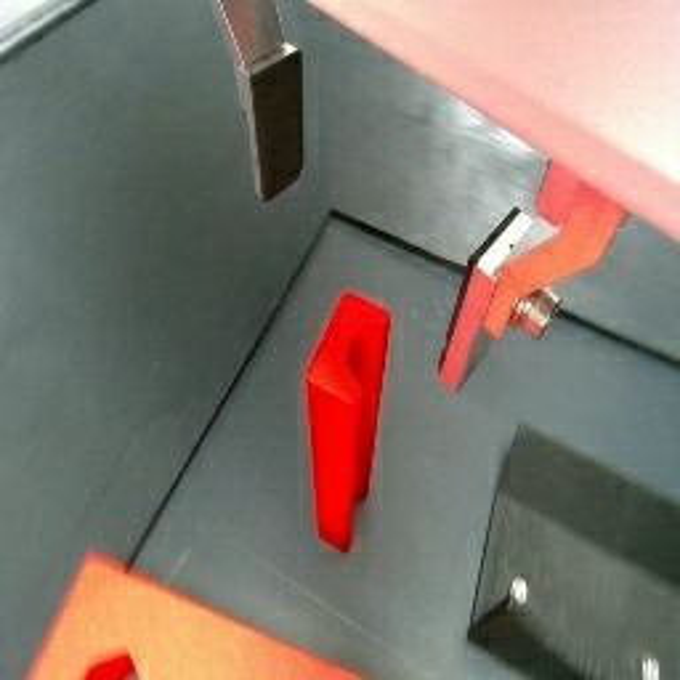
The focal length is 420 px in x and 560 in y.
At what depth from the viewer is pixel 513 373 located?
0.34m

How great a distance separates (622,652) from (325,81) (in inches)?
16.41

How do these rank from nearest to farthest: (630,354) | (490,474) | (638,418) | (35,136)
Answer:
(35,136)
(490,474)
(638,418)
(630,354)

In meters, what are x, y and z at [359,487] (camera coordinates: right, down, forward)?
(0.019, 0.073, 0.281)

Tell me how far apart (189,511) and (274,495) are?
60 millimetres

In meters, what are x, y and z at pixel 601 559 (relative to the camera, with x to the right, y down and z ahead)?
(0.177, 0.107, 0.271)

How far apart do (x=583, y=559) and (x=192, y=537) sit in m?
0.26

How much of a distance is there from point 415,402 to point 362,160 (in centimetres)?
18.9

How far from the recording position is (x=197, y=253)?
31.9cm

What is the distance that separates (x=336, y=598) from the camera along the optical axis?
10.51 inches

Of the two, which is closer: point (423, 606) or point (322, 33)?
point (423, 606)

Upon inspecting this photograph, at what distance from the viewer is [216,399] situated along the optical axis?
320mm

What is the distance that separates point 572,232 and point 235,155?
309 millimetres

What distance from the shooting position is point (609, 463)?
12.15 inches

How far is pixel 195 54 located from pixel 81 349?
0.643ft

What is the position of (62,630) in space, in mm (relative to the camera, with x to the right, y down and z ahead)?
(-140, 112, 213)

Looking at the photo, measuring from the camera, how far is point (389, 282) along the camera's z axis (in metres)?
0.39

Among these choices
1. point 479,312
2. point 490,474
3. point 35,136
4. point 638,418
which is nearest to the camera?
point 479,312

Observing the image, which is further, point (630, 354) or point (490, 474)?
point (630, 354)

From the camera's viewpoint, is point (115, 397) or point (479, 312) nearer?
point (479, 312)

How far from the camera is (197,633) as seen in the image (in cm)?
21.3

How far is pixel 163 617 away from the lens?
0.22m

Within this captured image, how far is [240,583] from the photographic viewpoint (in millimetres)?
271
